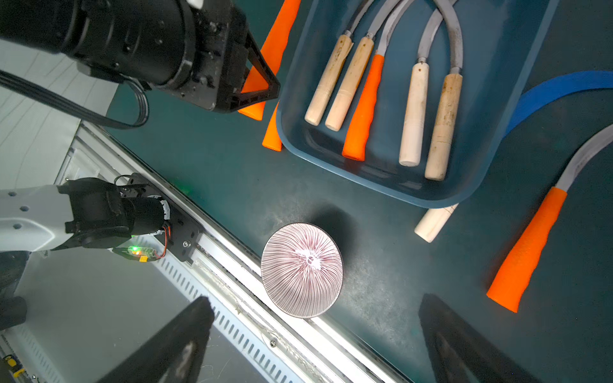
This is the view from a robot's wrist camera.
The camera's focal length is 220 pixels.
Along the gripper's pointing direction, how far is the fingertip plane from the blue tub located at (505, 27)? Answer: ~271 mm
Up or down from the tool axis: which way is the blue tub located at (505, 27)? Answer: up
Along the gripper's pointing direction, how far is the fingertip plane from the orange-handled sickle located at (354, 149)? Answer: ~230 mm
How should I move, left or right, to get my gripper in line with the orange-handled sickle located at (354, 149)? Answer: right
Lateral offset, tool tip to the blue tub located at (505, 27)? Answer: 249 mm right
